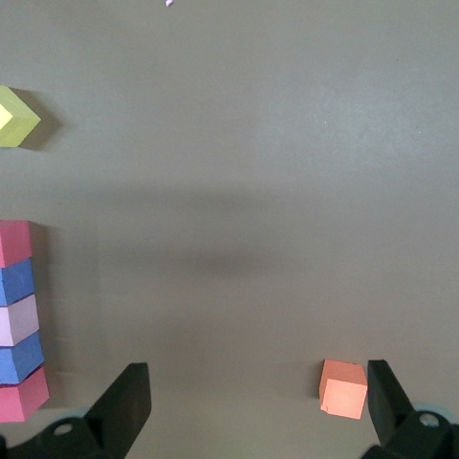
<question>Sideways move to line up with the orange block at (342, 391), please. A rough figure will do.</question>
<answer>Something like 10 centimetres right.</answer>
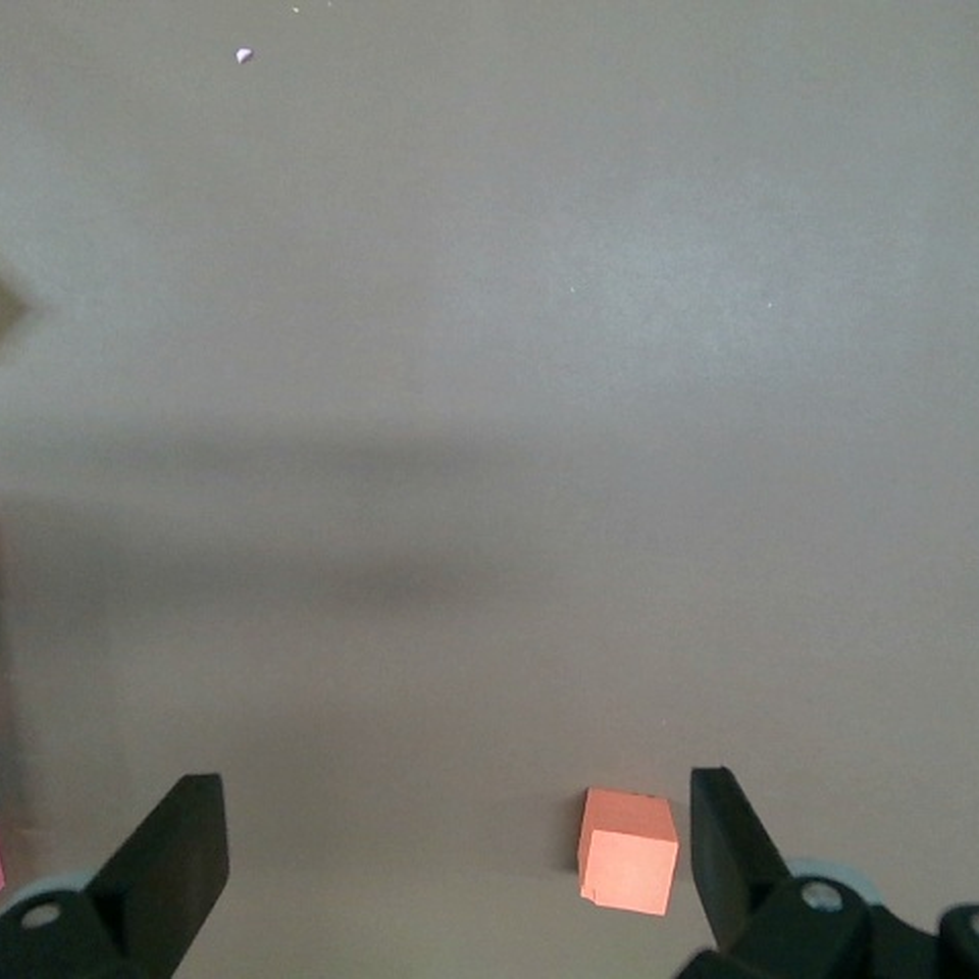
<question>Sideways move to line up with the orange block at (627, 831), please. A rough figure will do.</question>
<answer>Something like 10 centimetres right.</answer>
